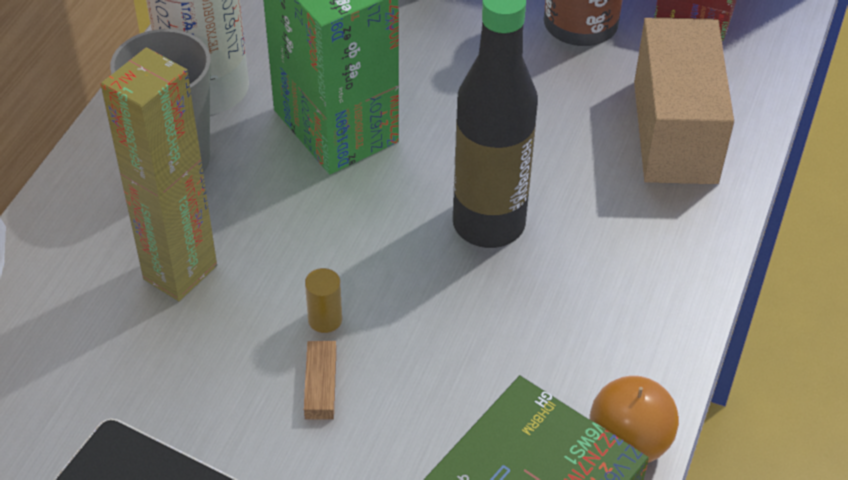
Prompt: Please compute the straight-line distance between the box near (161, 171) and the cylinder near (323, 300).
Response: 15.4 cm

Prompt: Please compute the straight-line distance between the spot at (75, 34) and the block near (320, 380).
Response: 78.0 cm

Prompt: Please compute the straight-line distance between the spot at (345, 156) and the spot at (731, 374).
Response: 88.5 cm

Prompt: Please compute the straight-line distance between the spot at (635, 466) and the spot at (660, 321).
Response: 19.1 cm

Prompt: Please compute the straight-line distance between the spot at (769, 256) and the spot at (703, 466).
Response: 33.5 cm

